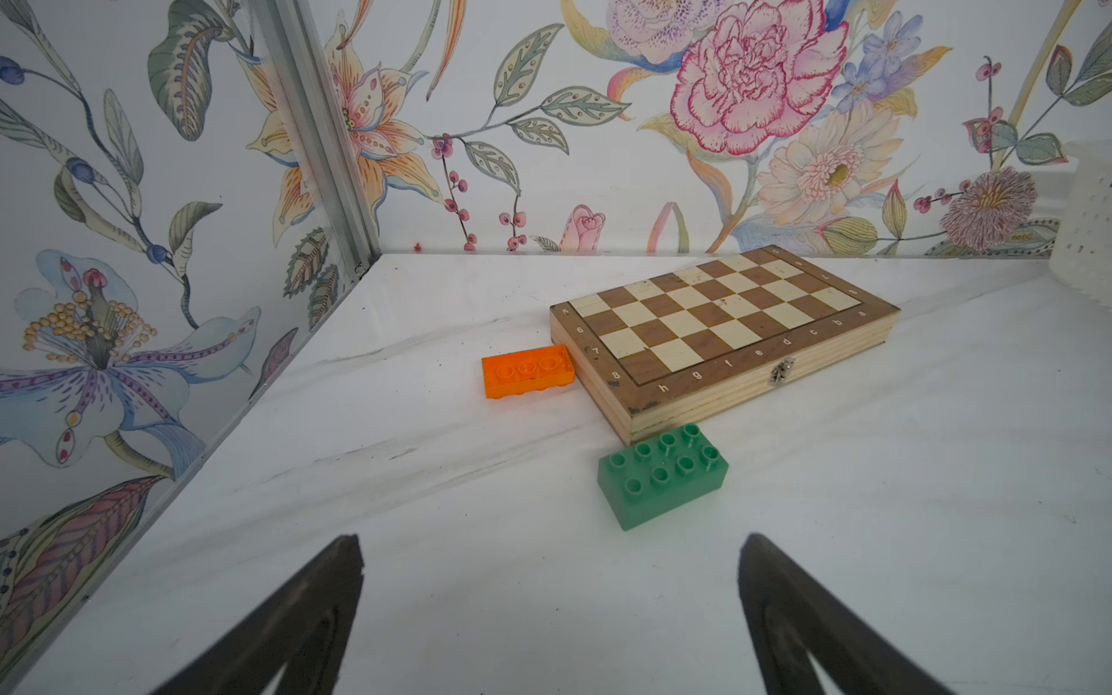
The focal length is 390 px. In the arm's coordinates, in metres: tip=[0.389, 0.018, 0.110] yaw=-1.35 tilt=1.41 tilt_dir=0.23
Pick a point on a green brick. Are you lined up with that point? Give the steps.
Green brick: pixel (662, 475)
Spot straight below the gripper: below the picture
Offset right in the picture: about 0.057 m
Offset up in the picture: about 0.081 m
Picture right, in the arm's axes = (cos(yaw), sin(yaw)) = (cos(-1.35), sin(-1.35)) = (0.219, -0.976)
Picture up, in the arm's axes = (-sin(yaw), cos(yaw)) = (0.976, 0.219)
Move = offset right * picture right + offset up * picture up = 0.057 * (0.219, -0.976) + 0.081 * (0.976, 0.219) = (0.092, -0.038) m
New position = tip + move = (0.389, 0.018) + (0.092, -0.038) = (0.481, -0.020) m
Distance to move = sqrt(0.092^2 + (-0.038)^2) = 0.100 m
Lined up (within 0.02 m)? 0.100 >= 0.02, so no
